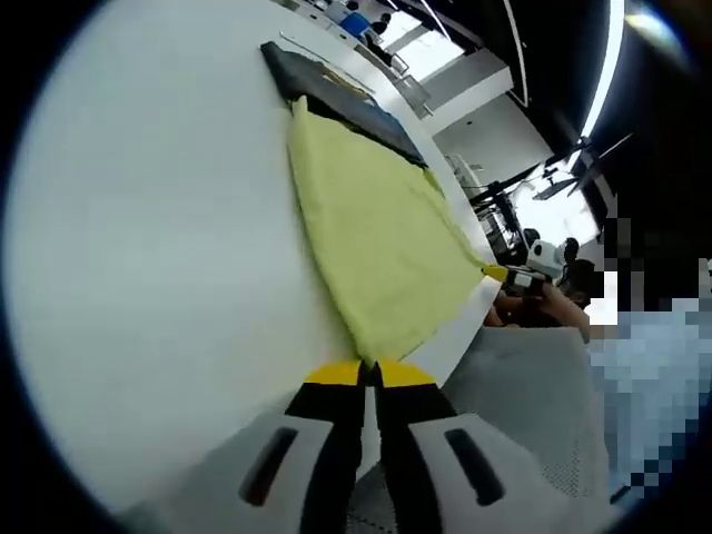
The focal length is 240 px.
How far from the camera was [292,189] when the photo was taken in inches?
5.54

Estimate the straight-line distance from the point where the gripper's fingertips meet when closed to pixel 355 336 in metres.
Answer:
0.009

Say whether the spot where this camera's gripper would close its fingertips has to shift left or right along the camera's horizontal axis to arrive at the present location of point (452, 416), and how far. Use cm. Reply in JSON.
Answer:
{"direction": "right", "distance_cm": 3.0}

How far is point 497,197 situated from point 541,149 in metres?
4.381

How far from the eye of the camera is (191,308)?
72 millimetres

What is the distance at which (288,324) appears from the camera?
0.104m

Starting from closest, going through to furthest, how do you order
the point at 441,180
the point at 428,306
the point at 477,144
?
1. the point at 428,306
2. the point at 441,180
3. the point at 477,144

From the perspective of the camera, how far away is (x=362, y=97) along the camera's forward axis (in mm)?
345

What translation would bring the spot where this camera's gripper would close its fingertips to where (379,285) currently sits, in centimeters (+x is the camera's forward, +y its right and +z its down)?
(3.9, 1.1, -3.3)

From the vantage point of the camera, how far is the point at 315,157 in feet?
0.526

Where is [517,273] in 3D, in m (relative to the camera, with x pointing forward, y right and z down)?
(0.371, 0.279, 0.024)

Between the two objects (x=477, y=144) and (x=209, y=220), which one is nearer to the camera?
(x=209, y=220)

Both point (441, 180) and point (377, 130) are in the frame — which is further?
point (441, 180)

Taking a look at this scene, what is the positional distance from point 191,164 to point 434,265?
0.241 meters

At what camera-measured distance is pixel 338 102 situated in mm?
242

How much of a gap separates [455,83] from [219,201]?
467.5 cm

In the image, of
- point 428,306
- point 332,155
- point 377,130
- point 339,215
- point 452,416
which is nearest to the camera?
point 452,416

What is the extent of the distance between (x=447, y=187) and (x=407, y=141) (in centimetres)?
19.9

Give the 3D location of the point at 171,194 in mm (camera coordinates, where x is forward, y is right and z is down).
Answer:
(78, -91, -31)

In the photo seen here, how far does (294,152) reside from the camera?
0.150 m

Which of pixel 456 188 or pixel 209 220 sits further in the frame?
pixel 456 188

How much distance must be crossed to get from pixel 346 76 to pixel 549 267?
567mm

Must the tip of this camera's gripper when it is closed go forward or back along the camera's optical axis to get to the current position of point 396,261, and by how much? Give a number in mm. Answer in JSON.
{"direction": "forward", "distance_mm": 70}

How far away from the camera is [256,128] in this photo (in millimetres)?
136

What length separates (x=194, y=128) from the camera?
0.311ft

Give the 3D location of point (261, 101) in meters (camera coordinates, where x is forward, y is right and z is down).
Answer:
(0.151, -0.090, -0.135)

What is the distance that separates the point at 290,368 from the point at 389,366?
4.7 cm
